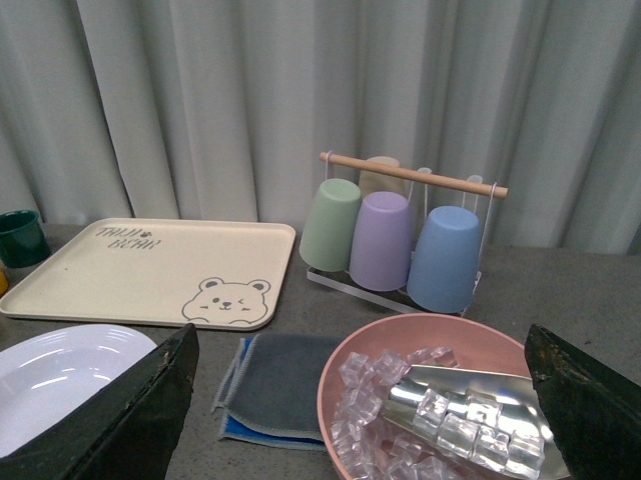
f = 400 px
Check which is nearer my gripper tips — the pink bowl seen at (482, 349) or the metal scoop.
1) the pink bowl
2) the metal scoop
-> 2)
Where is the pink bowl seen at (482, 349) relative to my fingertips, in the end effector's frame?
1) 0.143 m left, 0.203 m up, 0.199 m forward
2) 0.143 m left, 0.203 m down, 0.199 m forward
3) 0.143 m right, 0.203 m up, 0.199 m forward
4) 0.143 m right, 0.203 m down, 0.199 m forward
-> 4)
